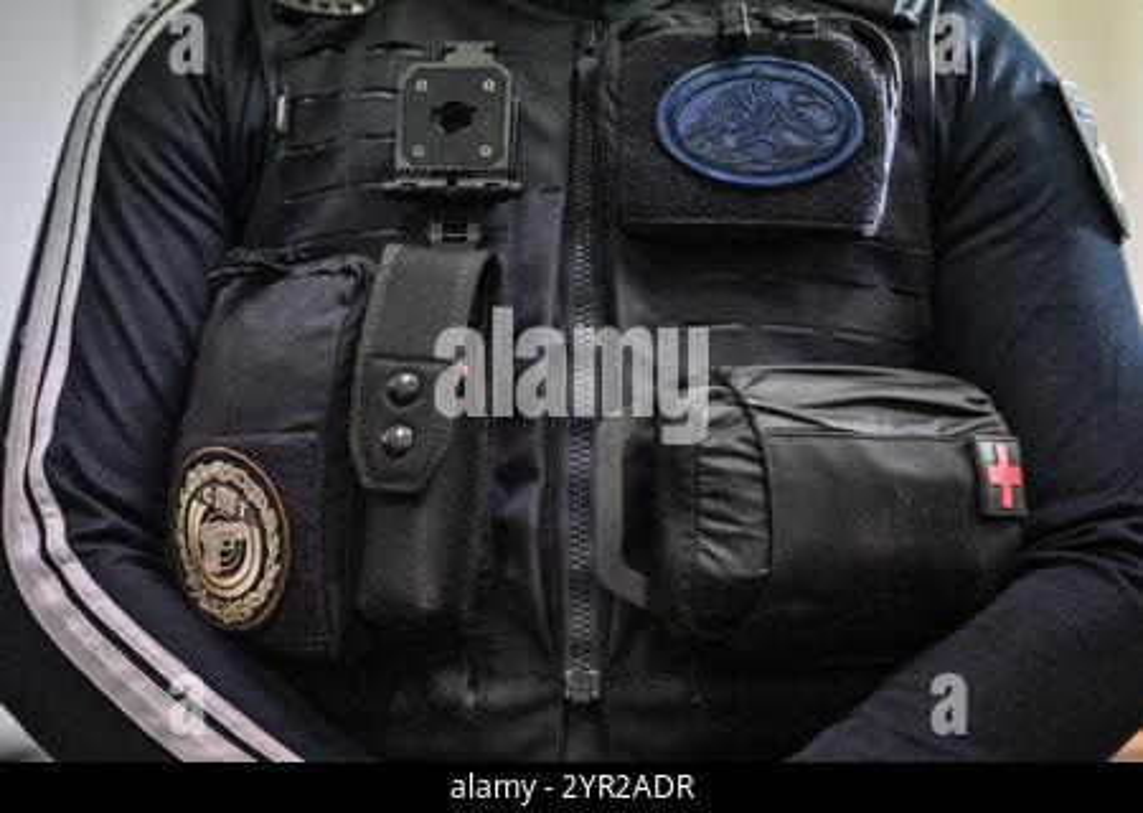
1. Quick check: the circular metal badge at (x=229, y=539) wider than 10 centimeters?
no
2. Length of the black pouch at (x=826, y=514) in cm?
around 20.1 centimeters
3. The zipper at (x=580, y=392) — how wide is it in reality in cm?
around 1.0 centimeters
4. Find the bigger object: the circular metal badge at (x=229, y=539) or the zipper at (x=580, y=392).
the zipper
